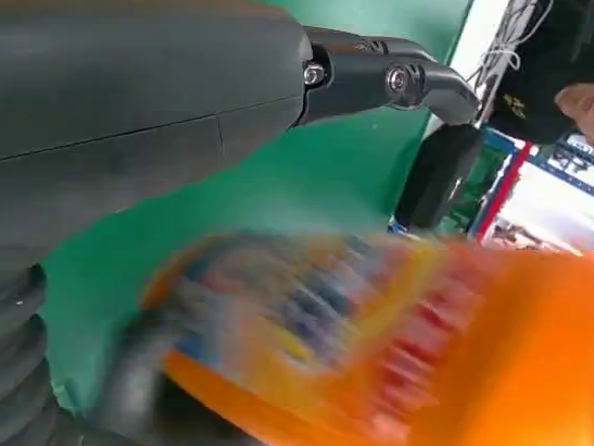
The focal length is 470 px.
which one is more distant pixel 294,138 or pixel 61,285

pixel 294,138

Tell me how far into the scene pixel 122,273 sits, measured from the camera. [inches]

16.7

what is distance of pixel 104,255 to the camera
[inches]

15.5

How far away does pixel 67,287 sit from the point where this was shot in inches?

14.9

